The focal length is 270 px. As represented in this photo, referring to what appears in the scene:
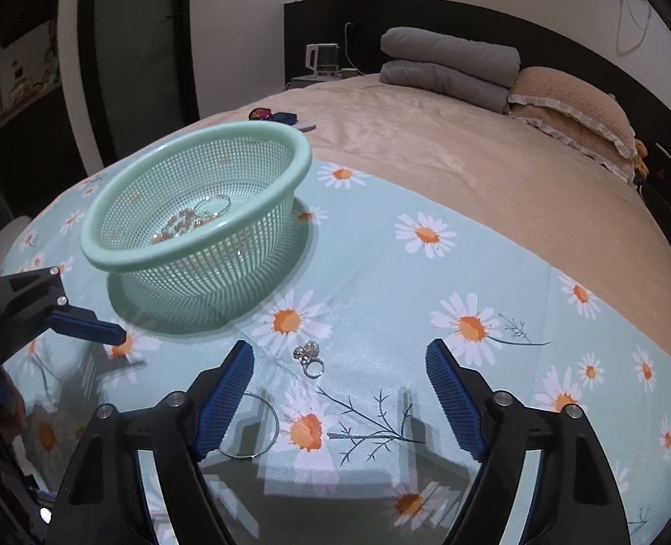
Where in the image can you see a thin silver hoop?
(266, 426)

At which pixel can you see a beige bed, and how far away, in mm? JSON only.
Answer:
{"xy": [449, 146], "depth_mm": 427}

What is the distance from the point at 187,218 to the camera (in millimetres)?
261

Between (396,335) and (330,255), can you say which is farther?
(330,255)

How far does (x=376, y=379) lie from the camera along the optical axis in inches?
6.22

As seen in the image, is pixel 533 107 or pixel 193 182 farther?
pixel 533 107

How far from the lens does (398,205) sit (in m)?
0.27

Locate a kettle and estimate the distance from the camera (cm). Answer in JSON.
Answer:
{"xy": [321, 59], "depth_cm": 131.0}

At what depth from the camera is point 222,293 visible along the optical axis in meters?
0.20

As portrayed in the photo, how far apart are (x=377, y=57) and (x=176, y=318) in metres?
1.83

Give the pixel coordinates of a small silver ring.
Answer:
(310,362)

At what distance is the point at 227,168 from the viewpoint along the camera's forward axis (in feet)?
0.93

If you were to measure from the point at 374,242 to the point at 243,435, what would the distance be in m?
0.18

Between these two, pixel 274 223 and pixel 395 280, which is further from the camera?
pixel 395 280

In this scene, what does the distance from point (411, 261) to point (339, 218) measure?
0.08 m

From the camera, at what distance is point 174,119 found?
4.273 feet

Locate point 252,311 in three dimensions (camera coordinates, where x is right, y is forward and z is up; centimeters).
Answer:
(-5.9, 18.9, -2.8)

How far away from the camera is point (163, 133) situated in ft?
4.25

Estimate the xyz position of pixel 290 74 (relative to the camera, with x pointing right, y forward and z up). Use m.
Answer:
(-0.368, 1.774, 1.598)

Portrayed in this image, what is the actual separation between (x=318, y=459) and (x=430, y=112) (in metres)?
0.78

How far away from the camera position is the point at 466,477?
11.2 centimetres

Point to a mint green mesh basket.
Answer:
(194, 262)
